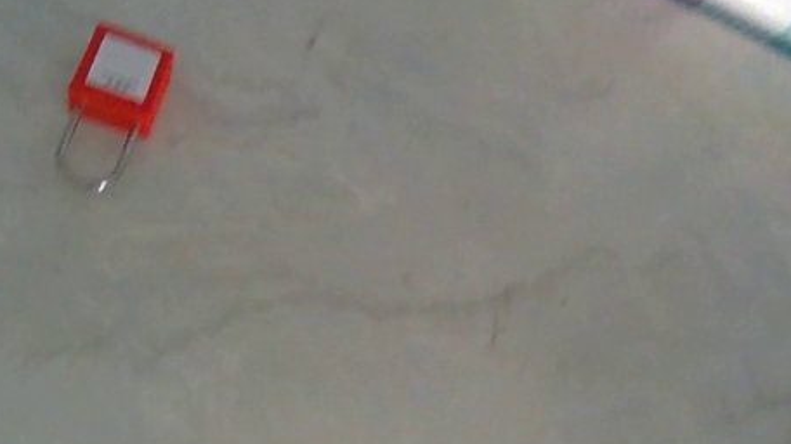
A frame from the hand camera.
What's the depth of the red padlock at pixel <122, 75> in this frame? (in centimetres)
32.8 centimetres
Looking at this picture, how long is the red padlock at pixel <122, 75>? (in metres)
0.081 metres
